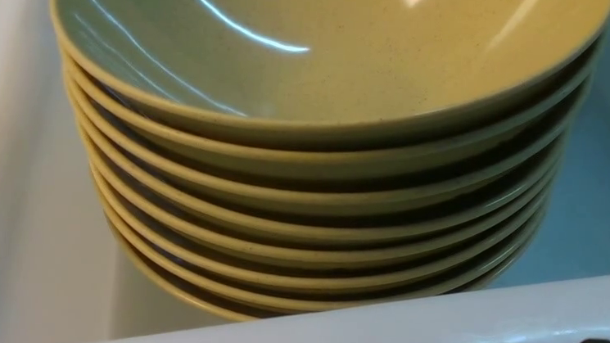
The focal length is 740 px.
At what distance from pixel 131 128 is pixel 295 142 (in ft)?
0.20

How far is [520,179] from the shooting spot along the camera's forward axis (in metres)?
0.26

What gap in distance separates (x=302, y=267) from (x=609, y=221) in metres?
0.24

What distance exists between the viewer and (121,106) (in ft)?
0.83

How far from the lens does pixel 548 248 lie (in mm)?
403

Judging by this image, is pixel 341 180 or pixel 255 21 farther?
pixel 255 21

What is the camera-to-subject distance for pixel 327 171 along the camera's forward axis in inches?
9.23

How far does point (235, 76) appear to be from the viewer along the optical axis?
365 millimetres

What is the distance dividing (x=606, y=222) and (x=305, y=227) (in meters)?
0.24

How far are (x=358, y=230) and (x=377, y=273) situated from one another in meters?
0.02

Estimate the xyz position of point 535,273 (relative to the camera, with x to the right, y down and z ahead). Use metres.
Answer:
(0.124, 0.055, 0.391)

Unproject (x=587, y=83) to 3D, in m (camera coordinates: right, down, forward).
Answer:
(0.106, -0.033, 0.274)

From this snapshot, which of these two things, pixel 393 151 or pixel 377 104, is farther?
pixel 377 104

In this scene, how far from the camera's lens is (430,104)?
13.91 inches

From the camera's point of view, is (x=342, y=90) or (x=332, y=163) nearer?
(x=332, y=163)

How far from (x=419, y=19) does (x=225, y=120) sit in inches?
6.97

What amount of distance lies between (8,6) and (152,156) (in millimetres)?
172

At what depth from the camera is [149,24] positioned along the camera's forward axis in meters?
0.34

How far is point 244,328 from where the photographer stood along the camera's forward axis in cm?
21.5

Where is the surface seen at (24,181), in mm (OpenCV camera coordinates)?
(-116, 4, 319)

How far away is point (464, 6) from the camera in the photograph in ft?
1.19
